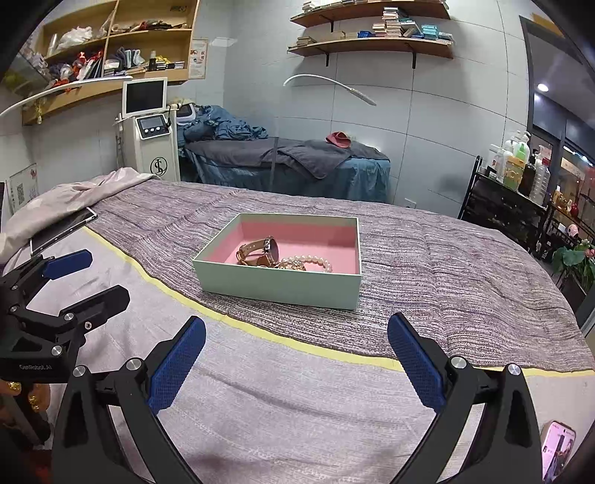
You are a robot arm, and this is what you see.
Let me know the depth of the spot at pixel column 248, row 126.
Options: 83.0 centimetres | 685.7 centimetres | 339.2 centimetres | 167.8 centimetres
167.8 centimetres
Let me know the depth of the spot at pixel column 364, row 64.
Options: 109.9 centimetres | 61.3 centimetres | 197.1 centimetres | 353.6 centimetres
109.9 centimetres
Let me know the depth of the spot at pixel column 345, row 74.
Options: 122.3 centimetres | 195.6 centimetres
122.3 centimetres
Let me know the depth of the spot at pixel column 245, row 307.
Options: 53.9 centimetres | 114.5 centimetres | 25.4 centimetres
25.4 centimetres
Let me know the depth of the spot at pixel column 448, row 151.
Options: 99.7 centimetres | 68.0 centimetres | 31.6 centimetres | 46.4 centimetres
99.7 centimetres
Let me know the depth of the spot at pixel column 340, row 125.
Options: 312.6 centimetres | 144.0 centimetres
144.0 centimetres
